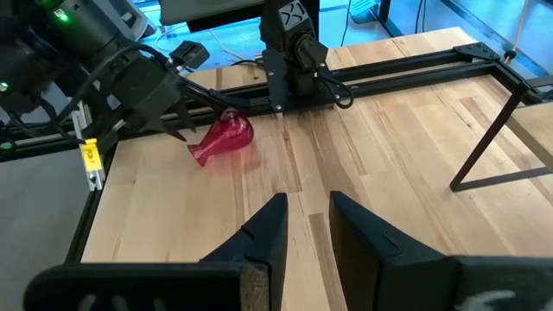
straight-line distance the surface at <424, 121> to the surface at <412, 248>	0.472 m
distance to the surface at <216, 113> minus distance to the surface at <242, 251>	0.458 m
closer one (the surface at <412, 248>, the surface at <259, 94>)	the surface at <412, 248>
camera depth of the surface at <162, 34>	2.390 m
